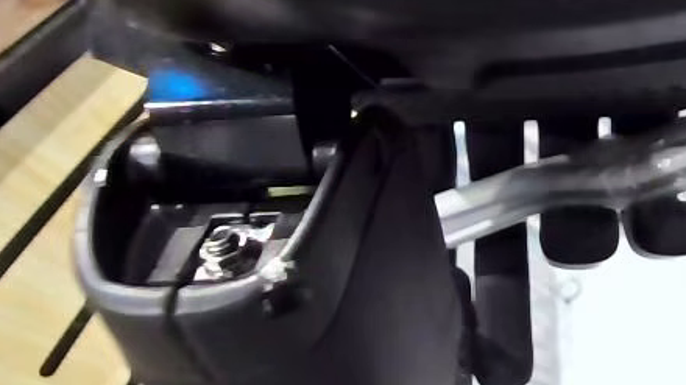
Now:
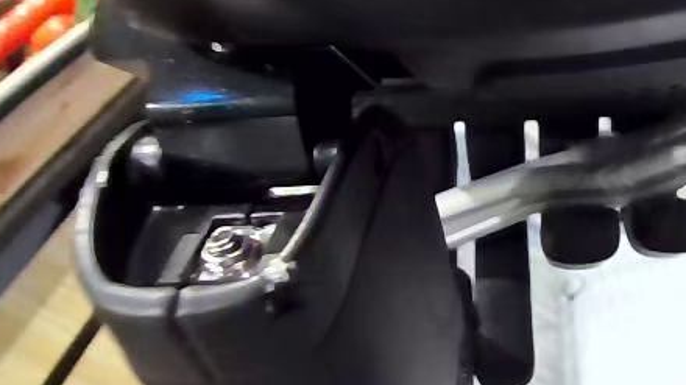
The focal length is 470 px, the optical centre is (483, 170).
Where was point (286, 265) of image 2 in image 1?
on the gripper
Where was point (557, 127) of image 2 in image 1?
on the gripper
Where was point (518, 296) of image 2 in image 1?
on the gripper
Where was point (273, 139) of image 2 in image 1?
on the gripper
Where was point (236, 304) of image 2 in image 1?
on the gripper
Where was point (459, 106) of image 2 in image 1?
on the gripper
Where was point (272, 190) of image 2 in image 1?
moved
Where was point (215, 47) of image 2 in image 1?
on the gripper
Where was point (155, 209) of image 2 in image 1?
on the gripper
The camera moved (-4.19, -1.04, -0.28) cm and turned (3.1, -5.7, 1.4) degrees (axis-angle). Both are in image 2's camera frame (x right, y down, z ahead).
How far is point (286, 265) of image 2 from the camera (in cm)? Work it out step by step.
Match in image 1: it moves with the camera, so can't triangulate
Depth by eye ≈ 4.7 cm
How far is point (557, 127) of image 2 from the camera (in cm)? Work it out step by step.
Match in image 1: it moves with the camera, so can't triangulate
Depth by eye ≈ 11.0 cm
